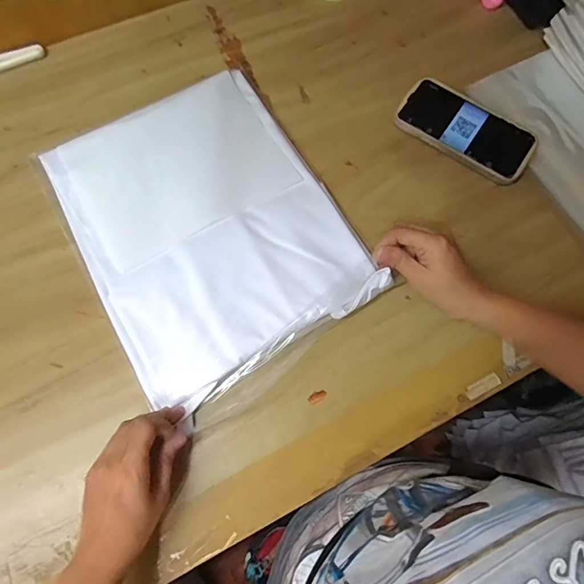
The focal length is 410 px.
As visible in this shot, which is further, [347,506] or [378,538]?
[347,506]

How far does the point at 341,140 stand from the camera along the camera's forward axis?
0.49m

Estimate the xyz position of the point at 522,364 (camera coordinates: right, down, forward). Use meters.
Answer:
(0.232, 0.073, 0.409)

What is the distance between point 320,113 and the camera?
50.0cm

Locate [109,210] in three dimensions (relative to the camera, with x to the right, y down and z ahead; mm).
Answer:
(-194, -86, 433)

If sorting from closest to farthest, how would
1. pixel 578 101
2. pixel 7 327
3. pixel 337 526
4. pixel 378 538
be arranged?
pixel 378 538
pixel 337 526
pixel 7 327
pixel 578 101

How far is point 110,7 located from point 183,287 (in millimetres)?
393

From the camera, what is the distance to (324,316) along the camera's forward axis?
1.326ft

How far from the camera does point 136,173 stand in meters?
0.45

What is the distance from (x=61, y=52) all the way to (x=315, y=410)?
53.2 centimetres

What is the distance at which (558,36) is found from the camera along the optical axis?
1.686 ft

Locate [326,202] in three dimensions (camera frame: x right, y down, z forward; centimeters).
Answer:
(3.7, -9.7, 44.3)

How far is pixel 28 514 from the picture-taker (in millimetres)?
354

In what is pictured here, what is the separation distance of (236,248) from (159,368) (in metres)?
0.14

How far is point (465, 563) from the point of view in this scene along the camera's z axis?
21.0 cm

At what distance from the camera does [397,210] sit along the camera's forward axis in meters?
0.46

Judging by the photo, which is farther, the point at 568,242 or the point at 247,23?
the point at 247,23

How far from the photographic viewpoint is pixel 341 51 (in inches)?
20.98

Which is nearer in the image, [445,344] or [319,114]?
[445,344]

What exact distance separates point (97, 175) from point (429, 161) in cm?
37.4

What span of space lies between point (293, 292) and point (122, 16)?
44.1 centimetres

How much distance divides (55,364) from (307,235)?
0.924 feet

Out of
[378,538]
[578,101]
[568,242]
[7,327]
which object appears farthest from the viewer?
[578,101]
